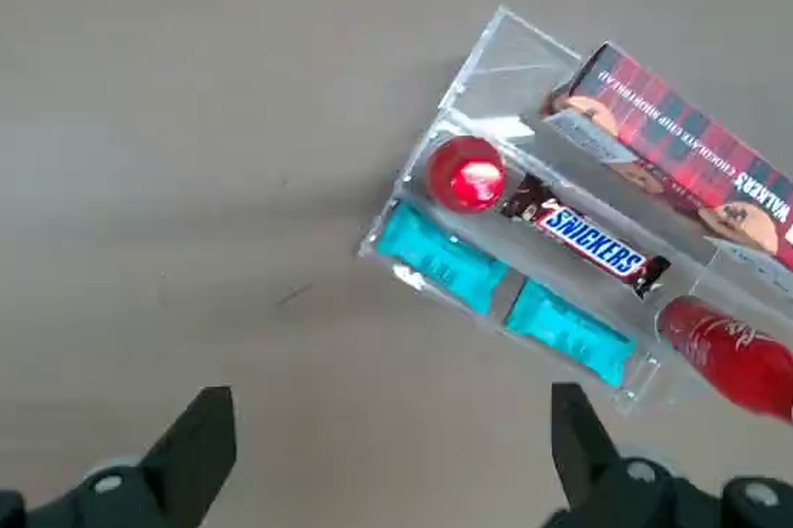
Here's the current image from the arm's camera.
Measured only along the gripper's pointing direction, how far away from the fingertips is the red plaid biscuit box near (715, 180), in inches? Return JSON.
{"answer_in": 6.2}

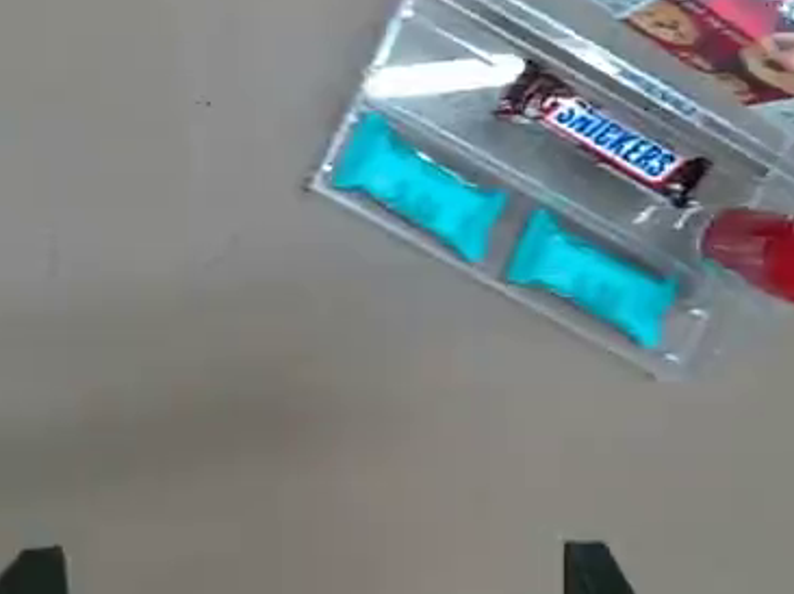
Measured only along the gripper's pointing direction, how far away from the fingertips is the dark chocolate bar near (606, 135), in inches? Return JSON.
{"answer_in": 15.5}

